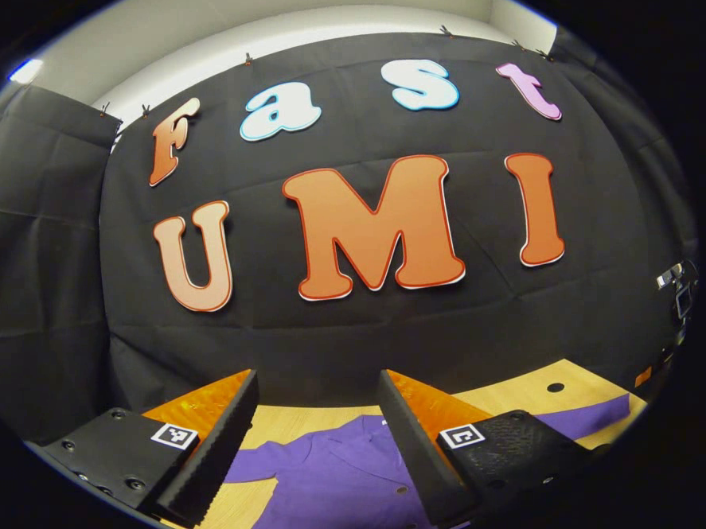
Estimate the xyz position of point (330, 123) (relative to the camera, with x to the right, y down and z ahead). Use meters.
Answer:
(-0.043, -0.406, 0.555)

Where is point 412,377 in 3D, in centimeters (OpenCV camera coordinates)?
(17.6, 35.2, 63.1)

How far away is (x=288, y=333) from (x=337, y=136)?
58.2 centimetres

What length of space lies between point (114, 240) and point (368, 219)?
91.8 cm

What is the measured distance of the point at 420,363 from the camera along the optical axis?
0.619 metres

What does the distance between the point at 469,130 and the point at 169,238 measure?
0.919 m

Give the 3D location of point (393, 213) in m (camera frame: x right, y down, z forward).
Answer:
(0.091, -0.126, 0.547)

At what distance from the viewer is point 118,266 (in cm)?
63.6

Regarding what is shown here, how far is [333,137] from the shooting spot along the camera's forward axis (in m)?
0.554

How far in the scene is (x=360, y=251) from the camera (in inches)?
22.19

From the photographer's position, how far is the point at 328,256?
1.872ft

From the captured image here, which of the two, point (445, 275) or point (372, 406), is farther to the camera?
point (372, 406)

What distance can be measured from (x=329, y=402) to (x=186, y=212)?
787 mm

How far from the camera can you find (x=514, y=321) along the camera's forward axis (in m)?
0.557

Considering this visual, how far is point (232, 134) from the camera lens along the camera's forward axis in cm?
59.8

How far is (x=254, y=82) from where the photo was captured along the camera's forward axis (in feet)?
1.919

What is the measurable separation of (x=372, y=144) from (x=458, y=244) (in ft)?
1.075

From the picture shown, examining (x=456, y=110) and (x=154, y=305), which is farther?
(x=154, y=305)

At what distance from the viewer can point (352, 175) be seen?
1.805 feet

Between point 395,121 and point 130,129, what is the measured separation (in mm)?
1107
